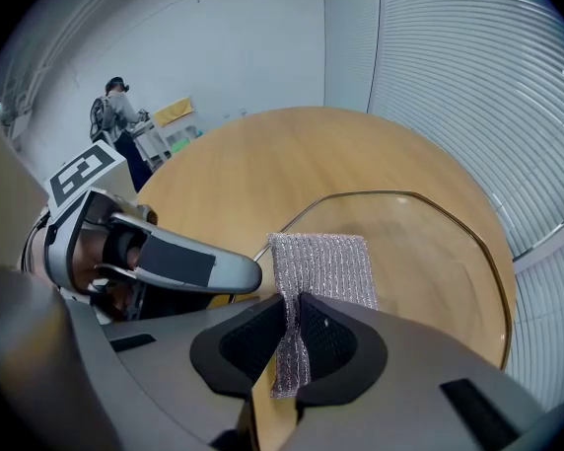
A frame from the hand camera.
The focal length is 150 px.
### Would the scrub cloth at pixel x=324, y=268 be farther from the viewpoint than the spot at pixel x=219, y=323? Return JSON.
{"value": true}

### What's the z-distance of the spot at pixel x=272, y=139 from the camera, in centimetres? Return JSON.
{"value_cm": 36.7}

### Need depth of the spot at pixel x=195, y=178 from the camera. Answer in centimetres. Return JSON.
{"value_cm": 31.1}

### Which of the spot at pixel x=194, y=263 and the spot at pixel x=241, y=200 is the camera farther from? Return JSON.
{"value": "spot at pixel x=241, y=200"}

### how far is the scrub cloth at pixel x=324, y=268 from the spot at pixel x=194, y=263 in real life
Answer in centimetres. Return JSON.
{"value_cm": 9.5}

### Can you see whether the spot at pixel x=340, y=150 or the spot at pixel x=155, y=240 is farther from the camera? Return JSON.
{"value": "spot at pixel x=340, y=150"}

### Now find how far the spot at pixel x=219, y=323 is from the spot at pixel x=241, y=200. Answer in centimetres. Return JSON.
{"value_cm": 21.1}

